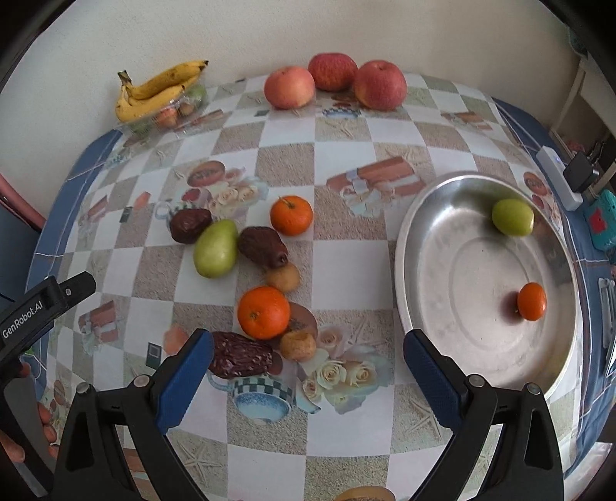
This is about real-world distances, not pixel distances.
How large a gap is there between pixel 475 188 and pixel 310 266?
18.4 cm

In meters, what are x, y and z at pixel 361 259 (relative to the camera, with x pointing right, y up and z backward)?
(0.046, 0.004, -0.196)

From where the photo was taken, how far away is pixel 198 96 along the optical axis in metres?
0.31

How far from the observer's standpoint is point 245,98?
1.052 ft

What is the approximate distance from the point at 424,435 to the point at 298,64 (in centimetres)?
56.2

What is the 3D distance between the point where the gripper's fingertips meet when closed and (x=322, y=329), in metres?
0.05

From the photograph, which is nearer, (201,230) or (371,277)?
(371,277)

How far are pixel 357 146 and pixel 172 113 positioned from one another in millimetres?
315

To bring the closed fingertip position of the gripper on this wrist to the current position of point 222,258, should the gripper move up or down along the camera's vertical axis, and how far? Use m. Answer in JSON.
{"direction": "up", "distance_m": 0.042}

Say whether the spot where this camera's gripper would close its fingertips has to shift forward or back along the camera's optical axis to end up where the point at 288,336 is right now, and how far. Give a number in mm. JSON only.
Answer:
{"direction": "forward", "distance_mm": 31}

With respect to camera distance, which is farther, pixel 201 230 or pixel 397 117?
pixel 397 117

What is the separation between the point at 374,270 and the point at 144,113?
1.425 ft

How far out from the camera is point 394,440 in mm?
137

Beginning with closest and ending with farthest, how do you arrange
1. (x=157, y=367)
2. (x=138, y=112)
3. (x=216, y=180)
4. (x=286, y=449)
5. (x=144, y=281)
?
1. (x=286, y=449)
2. (x=157, y=367)
3. (x=144, y=281)
4. (x=216, y=180)
5. (x=138, y=112)

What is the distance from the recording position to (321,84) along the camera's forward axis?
0.28 meters

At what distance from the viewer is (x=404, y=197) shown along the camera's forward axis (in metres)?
0.21

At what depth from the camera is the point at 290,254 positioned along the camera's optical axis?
0.20 metres

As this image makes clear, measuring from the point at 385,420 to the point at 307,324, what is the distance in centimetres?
10.0

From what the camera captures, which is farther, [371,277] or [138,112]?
[138,112]

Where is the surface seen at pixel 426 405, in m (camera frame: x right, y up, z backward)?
(0.094, -0.111, -0.145)

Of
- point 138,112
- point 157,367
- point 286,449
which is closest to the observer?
point 286,449

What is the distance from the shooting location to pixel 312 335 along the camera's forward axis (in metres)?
0.18

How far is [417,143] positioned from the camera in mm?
229

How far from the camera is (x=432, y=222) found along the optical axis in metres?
0.19

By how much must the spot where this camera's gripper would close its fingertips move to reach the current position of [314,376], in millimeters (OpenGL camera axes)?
(5, -48, -36)

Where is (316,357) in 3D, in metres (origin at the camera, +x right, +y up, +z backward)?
(0.007, -0.070, -0.170)

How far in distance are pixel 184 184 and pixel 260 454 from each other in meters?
0.30
